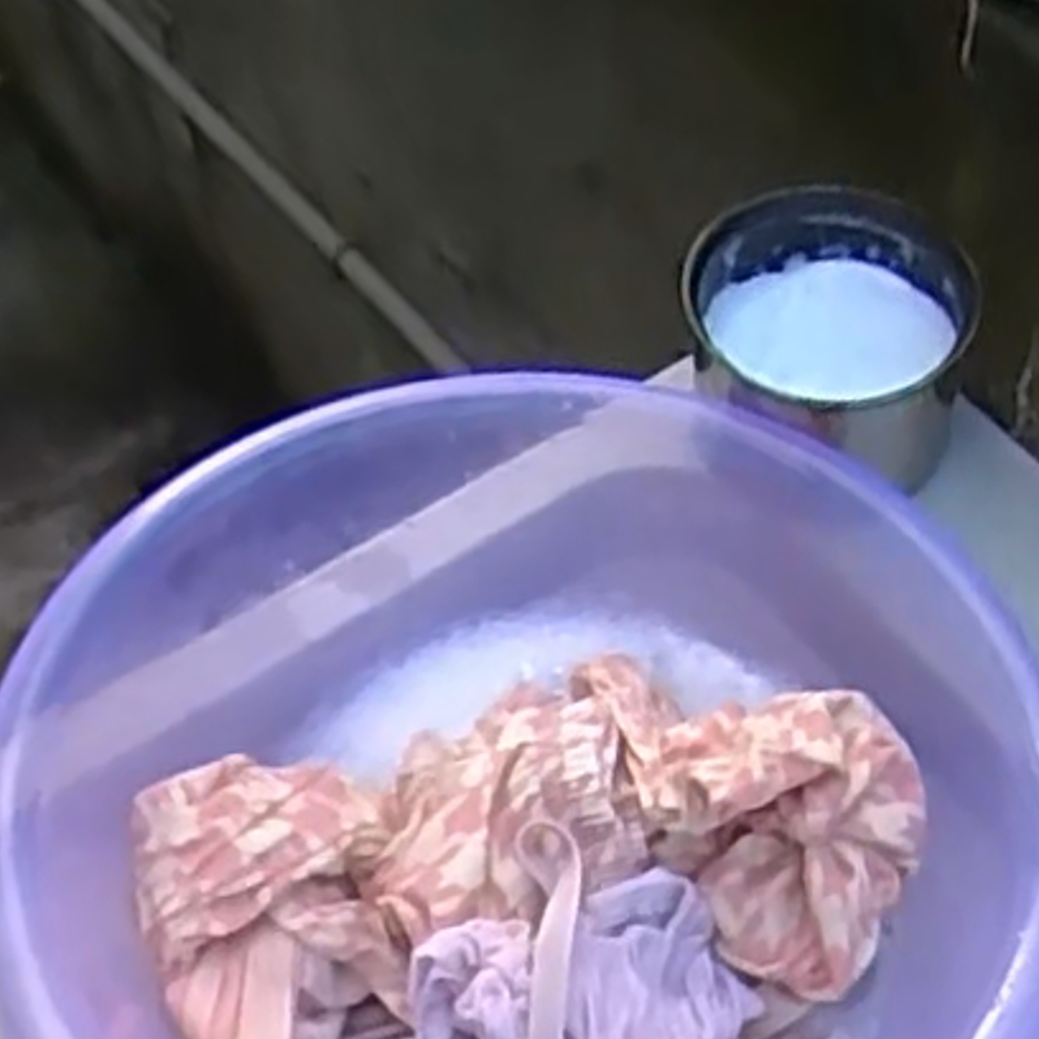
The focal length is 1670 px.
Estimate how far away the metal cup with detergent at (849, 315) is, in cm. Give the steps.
Edges: (693, 242), (960, 383)
Real size ≈ 11.4 cm
Apparent size = √((960 - 693)² + (383 - 242)²) = 302 px
Depth = focal length × real size / apparent size = 1670 × 11.4 / 302 = 63.0 cm
